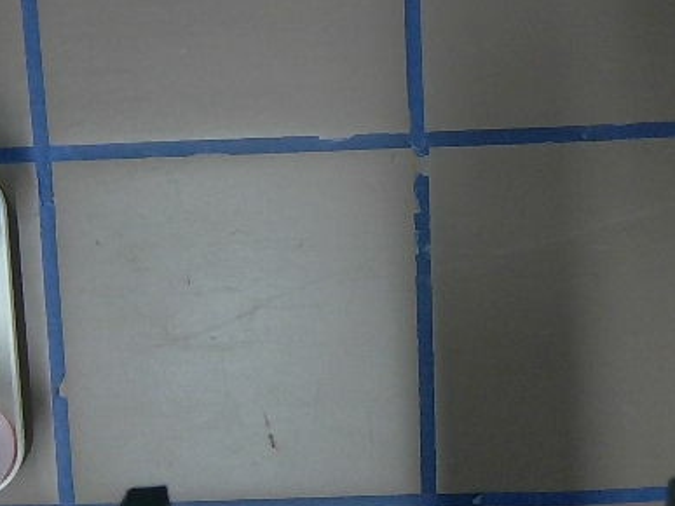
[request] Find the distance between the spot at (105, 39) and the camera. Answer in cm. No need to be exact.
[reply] About 50 centimetres.
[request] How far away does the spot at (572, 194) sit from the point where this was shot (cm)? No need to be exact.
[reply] About 51 centimetres.
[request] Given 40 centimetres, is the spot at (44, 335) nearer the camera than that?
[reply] No.
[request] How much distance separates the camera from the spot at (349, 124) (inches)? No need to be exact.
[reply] About 20 inches.
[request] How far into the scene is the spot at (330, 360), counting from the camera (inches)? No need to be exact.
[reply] About 21 inches.
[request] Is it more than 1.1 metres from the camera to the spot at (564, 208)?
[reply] No.
